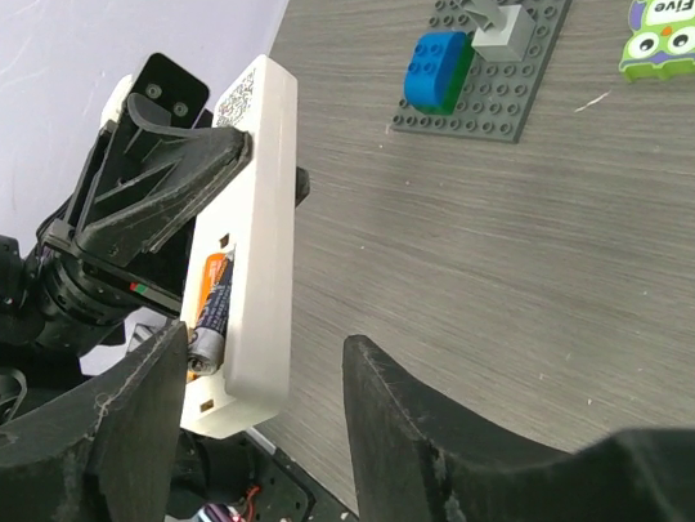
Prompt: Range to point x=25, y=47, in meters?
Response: It's 0.566 meters away.

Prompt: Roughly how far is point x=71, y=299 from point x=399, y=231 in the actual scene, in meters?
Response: Looks like 0.313 meters.

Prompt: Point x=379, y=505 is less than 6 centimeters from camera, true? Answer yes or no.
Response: No

